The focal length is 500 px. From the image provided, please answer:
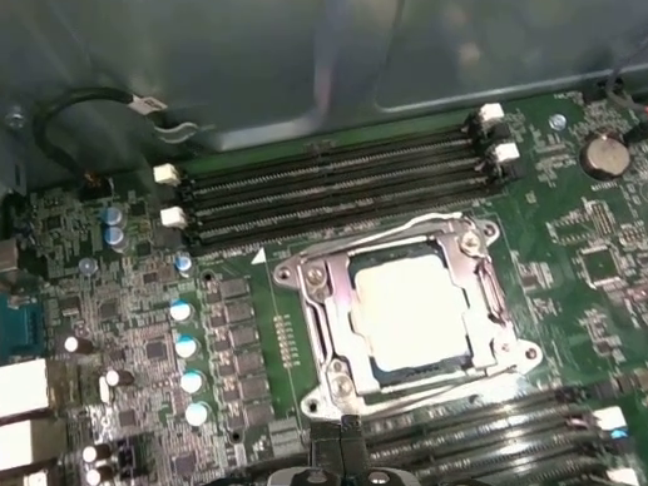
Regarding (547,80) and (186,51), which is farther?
(547,80)

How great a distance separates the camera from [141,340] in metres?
0.20

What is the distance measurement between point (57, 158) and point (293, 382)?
12.8 centimetres

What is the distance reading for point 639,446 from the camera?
0.20 m

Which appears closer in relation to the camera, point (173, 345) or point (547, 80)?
point (173, 345)

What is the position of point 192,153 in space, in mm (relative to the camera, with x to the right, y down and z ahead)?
(-60, -41, 227)

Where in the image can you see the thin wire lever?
(431, 217)

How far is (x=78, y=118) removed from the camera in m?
0.18

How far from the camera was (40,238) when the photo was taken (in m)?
0.21

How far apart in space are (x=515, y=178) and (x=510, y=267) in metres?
0.04

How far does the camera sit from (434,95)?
23.3 cm

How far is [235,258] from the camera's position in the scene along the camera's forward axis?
21.5 centimetres

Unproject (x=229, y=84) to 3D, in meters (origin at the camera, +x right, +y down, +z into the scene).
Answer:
(-0.036, -0.061, 0.192)

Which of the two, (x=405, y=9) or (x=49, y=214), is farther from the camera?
(x=49, y=214)

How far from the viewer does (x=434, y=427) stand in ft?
0.65

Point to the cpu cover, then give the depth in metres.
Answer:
(331, 301), 0.207 metres

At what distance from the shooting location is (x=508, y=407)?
0.20 metres

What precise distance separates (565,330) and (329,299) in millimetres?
103

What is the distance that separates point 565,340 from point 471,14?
0.453 feet
